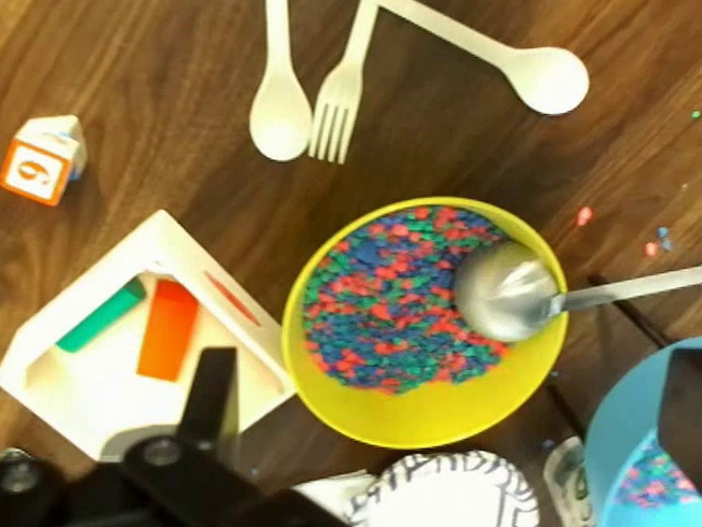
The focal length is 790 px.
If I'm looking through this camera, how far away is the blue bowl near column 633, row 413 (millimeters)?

Roughly 421 millimeters from the viewpoint.

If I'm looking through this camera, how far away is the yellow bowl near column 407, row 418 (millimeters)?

Roughly 535 millimeters from the viewpoint.

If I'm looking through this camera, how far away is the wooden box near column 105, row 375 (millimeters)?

Roughly 528 millimeters from the viewpoint.

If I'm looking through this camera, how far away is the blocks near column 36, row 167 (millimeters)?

Roughly 412 millimeters from the viewpoint.

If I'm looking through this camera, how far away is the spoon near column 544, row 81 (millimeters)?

Roughly 489 millimeters from the viewpoint.

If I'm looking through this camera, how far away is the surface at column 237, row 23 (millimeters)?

Roughly 456 millimeters from the viewpoint.

